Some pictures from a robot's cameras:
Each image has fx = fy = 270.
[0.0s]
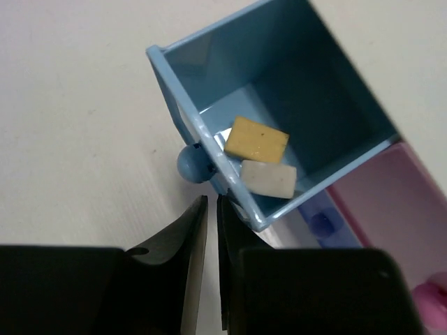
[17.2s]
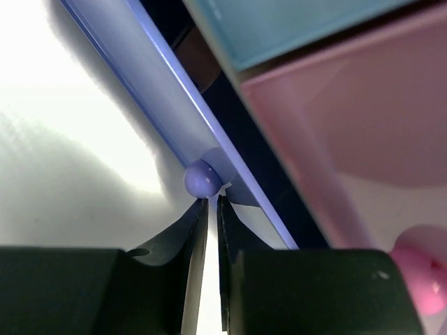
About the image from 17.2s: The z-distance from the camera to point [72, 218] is 14.6 centimeters.
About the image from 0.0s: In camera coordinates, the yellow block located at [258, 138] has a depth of 15.1 centimeters.
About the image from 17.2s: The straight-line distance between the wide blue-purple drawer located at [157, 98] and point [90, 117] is 4.6 centimeters.
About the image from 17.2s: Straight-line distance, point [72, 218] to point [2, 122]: 5.6 centimeters.
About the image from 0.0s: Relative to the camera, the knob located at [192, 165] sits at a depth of 12.4 centimeters.
